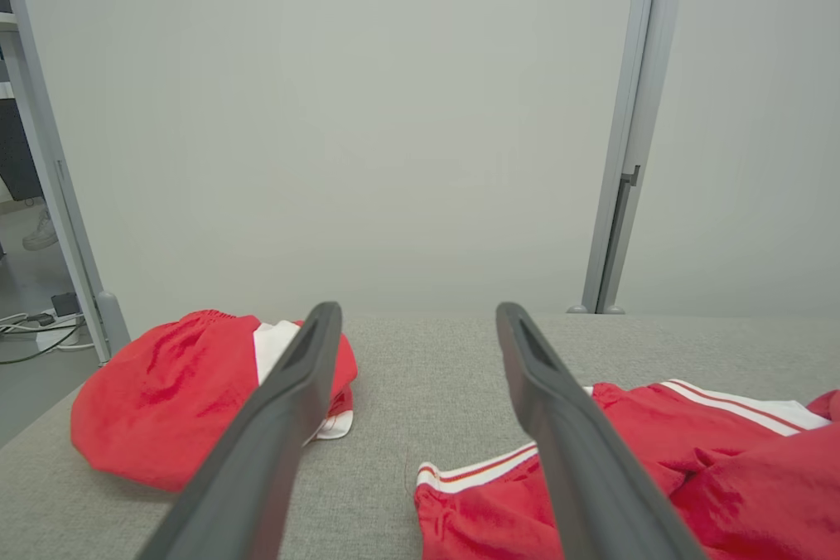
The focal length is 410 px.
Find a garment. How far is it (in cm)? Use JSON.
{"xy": [160, 403], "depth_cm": 27.7}
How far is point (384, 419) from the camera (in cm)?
30.0
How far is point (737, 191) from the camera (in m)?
0.674
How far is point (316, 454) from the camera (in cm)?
26.9
